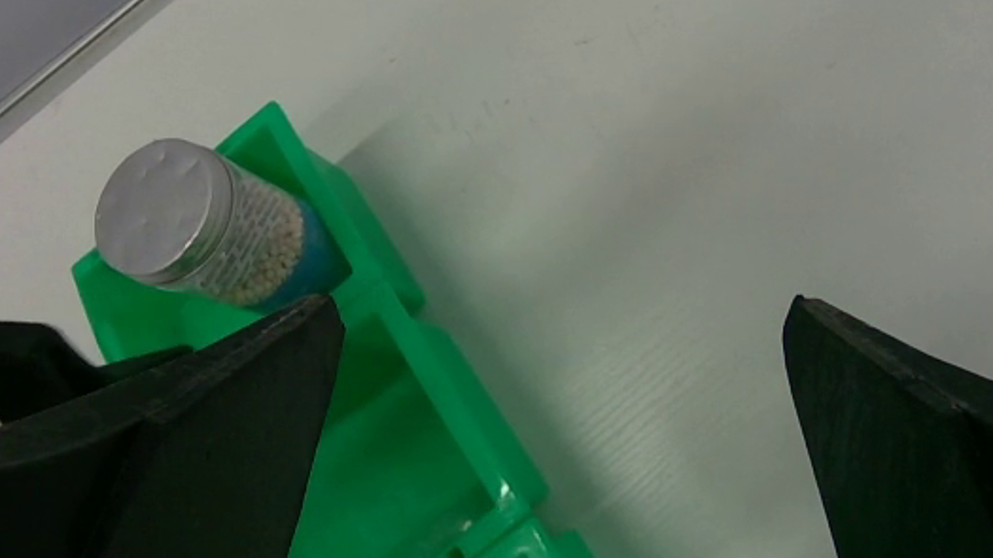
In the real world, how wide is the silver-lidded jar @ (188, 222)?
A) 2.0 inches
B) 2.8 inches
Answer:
A) 2.0 inches
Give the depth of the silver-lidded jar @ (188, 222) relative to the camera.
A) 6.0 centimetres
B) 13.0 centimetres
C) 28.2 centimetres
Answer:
C) 28.2 centimetres
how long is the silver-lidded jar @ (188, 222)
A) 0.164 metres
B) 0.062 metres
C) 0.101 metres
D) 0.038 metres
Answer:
C) 0.101 metres
